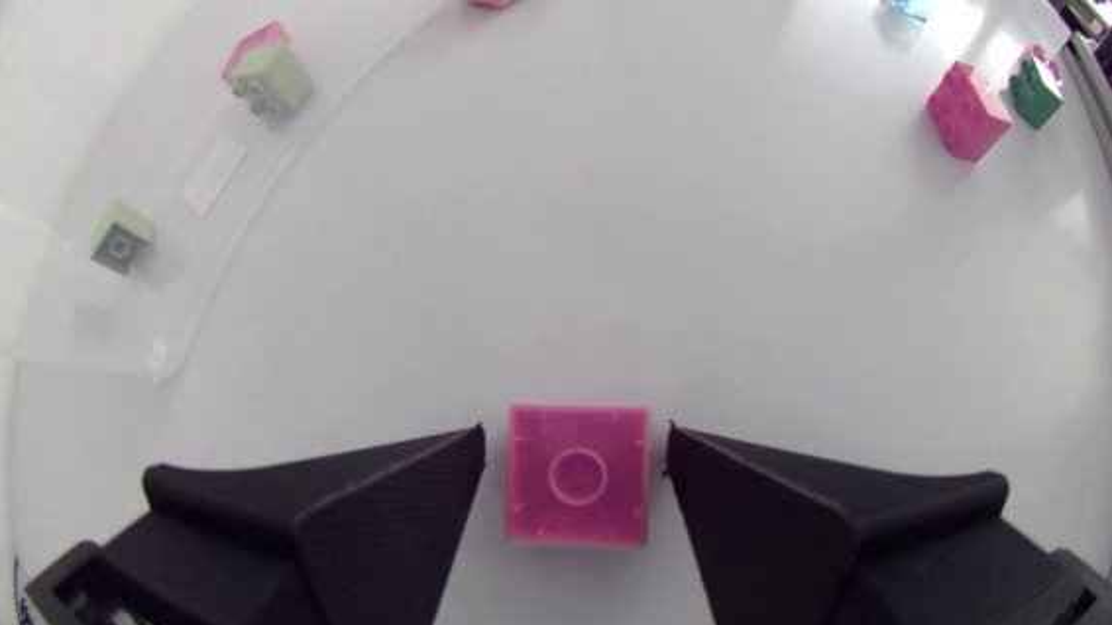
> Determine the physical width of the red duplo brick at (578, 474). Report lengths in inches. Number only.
1.3
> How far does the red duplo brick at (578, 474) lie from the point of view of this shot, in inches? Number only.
3.8
